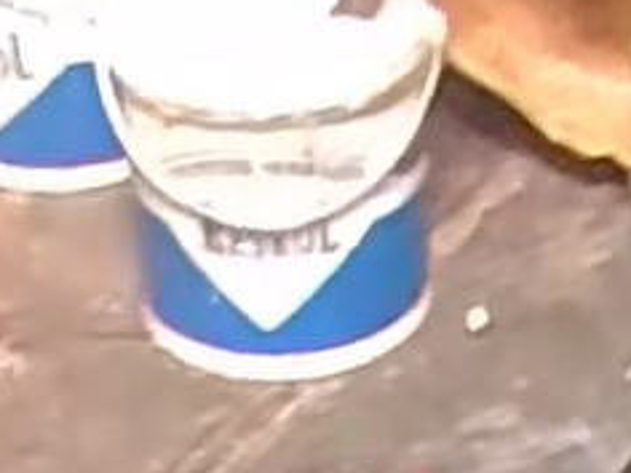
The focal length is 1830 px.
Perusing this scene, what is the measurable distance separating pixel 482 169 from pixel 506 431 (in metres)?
0.208

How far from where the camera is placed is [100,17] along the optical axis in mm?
1039

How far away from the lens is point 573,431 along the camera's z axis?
0.941 m

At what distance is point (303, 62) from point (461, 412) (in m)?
0.207

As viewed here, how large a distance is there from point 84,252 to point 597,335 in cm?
32.0

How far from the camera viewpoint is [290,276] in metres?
0.964

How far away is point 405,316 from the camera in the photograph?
1001mm

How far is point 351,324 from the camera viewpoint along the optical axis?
0.991 metres

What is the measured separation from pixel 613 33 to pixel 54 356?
401 millimetres

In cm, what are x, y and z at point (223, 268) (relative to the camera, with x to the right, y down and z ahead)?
(-4.7, 1.7, 96.1)

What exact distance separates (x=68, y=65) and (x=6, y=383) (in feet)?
0.622

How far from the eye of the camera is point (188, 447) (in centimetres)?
96.4

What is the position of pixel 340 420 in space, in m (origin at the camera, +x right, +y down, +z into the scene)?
(0.014, 0.097, 0.965)

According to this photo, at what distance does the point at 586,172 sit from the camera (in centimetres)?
110.6

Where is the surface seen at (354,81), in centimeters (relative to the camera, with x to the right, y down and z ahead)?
(2.1, -8.5, 99.9)

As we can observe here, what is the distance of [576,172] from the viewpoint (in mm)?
1105

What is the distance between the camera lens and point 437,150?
3.581ft

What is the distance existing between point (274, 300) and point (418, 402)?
9.3 centimetres
